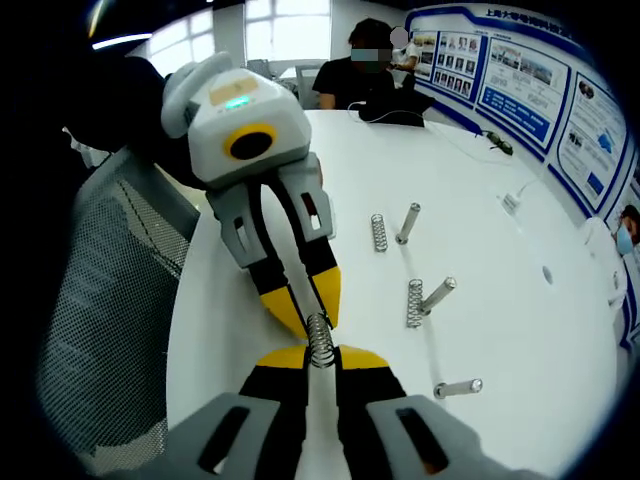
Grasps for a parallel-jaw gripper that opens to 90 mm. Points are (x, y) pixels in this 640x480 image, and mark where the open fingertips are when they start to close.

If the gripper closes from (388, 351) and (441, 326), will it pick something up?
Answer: No

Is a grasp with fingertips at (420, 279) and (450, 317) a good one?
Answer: Yes

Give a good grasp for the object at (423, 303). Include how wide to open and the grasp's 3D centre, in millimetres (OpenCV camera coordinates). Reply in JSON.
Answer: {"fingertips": [[422, 281], [448, 315]], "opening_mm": 44, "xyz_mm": [107, 49, 177]}

